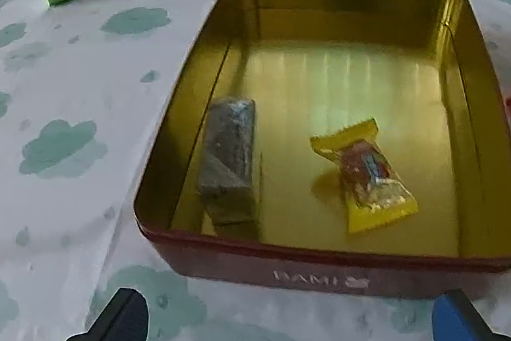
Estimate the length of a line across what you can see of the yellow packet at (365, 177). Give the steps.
Physical span ≈ 5.8 cm
Endpoints: (344, 129), (386, 224)
Span in pixels = √((386 - 344)² + (224 - 129)²) = 104 px
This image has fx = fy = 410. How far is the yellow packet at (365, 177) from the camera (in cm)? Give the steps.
Depth = focal length × physical span / span in pixels = 410 × 5.8 / 104 = 22.9 cm
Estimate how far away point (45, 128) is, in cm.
27.3
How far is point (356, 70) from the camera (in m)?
0.284
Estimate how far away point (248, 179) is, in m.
0.193
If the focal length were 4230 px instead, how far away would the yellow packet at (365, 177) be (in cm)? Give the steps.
Depth = focal length × physical span / span in pixels = 4230 × 5.8 / 104 = 235.9 cm
